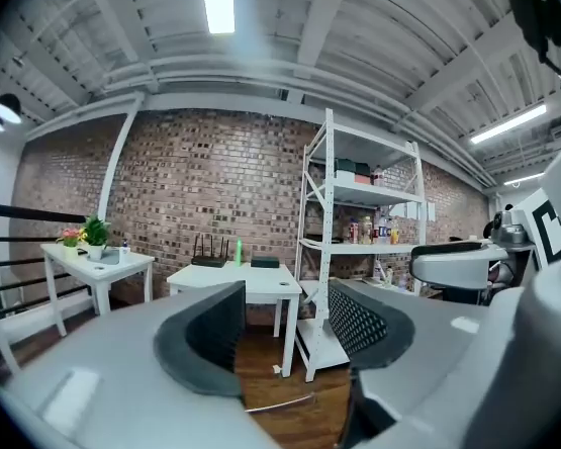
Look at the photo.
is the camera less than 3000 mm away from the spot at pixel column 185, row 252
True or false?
True

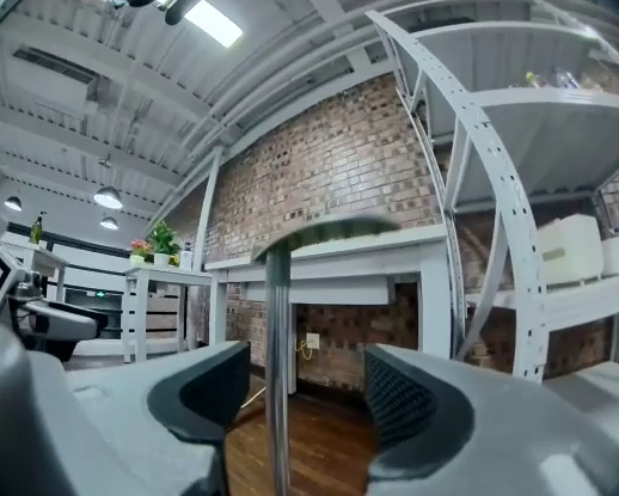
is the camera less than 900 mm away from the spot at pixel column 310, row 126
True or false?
False

